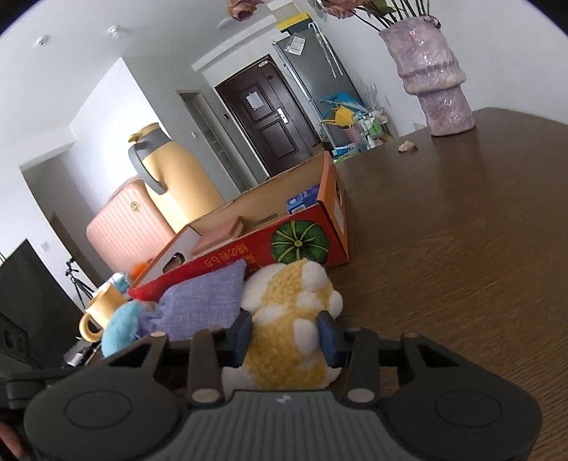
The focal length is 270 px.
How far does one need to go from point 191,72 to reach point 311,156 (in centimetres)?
266.7

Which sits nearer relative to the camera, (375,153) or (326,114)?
(375,153)

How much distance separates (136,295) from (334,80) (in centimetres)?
298.9

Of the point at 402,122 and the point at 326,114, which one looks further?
the point at 326,114

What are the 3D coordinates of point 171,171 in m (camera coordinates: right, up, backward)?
(-0.235, 0.175, -0.497)

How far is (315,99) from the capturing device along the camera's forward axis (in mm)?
2595

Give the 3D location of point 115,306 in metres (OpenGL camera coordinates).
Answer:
(-0.368, -0.113, -0.483)

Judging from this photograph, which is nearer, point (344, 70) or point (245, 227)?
point (245, 227)

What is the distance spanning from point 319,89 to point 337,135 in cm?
58.3

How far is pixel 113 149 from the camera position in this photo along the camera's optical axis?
260.5cm

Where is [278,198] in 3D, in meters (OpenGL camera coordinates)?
(-0.011, 0.101, -0.469)

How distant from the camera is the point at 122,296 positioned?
1.688 feet

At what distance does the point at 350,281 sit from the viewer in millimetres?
237

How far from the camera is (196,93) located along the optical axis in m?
3.458

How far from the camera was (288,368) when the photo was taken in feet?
0.431

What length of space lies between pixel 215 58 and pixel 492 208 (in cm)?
497.4

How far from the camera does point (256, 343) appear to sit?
138 millimetres

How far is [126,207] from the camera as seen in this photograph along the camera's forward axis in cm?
58.6

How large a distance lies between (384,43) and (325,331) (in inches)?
57.20

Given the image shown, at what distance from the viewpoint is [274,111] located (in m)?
4.225

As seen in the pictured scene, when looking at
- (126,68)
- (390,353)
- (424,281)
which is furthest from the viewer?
(126,68)

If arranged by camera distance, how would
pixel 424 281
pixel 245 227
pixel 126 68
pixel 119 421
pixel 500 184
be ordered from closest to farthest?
1. pixel 119 421
2. pixel 424 281
3. pixel 500 184
4. pixel 245 227
5. pixel 126 68

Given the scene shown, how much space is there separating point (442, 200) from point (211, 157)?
3.416 metres
